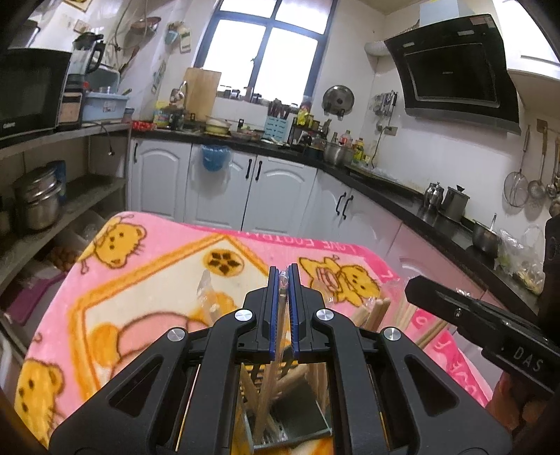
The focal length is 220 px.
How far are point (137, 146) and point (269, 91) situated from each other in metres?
1.220

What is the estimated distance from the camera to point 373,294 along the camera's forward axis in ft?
1.512

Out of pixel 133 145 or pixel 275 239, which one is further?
pixel 133 145

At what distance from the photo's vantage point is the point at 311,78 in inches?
65.77

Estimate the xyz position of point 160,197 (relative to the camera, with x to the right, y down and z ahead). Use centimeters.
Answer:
(-78.5, -16.9, 126.0)

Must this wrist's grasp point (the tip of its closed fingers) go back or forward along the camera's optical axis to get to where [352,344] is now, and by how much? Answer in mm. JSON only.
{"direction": "back", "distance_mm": 70}

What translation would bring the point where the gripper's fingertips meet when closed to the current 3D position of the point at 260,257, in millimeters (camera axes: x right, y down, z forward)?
(-43, 46, 364)

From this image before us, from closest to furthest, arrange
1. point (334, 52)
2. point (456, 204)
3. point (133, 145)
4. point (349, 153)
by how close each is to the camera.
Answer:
point (456, 204)
point (133, 145)
point (349, 153)
point (334, 52)

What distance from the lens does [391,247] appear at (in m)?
0.693

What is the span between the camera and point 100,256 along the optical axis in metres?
0.321

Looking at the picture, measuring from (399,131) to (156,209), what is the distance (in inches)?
72.81

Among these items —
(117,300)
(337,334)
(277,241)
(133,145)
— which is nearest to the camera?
(337,334)

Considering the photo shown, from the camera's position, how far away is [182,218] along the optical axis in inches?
53.93

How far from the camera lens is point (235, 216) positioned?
1.431 m

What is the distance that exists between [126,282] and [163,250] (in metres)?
0.126

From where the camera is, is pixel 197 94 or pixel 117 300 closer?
pixel 117 300

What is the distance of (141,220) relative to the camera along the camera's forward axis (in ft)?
1.543

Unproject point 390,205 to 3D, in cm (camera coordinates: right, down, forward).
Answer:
(39.8, -6.1, 70.3)

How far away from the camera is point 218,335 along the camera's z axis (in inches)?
2.61

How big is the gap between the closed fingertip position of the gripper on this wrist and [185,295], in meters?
0.266

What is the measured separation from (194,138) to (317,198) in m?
0.849

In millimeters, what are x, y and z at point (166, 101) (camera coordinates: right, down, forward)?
(-958, -1027, 1435)

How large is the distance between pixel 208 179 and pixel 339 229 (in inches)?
32.74

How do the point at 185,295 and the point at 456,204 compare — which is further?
the point at 456,204

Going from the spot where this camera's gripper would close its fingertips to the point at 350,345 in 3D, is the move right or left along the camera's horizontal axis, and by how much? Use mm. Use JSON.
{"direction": "right", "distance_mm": 24}

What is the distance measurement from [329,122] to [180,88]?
49.27 inches

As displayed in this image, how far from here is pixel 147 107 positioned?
1.296 m
